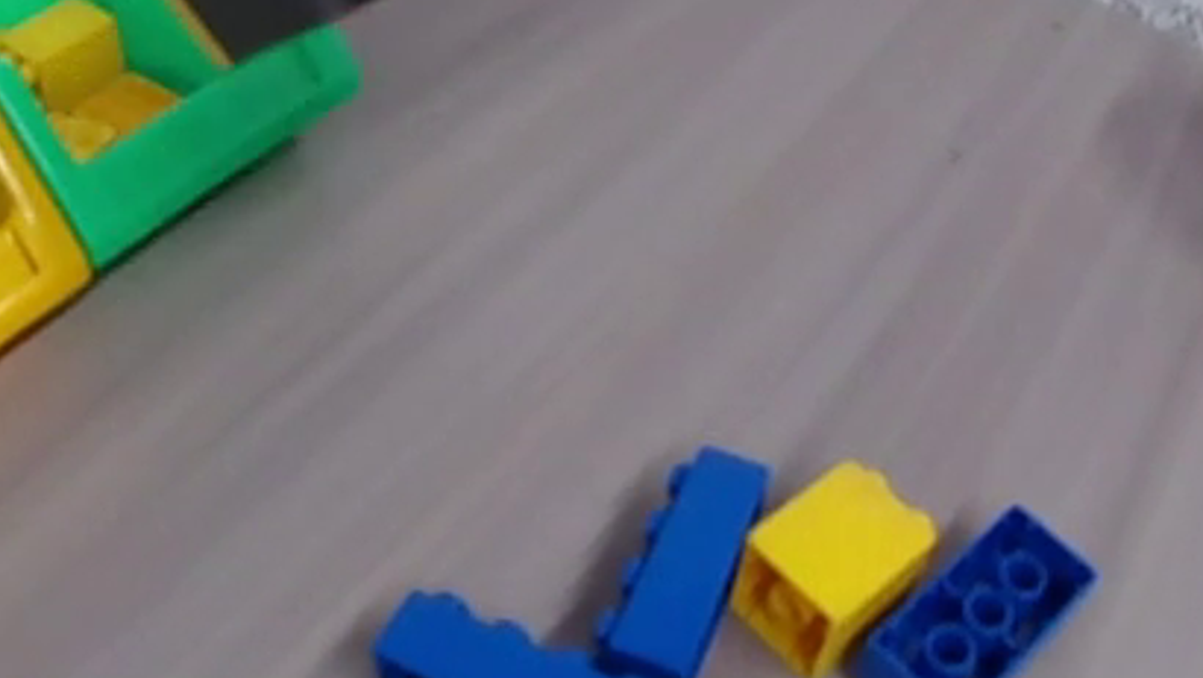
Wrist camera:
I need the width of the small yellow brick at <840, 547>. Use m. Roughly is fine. Close to 0.05 meters.
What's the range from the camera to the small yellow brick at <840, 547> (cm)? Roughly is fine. Around 29 centimeters.
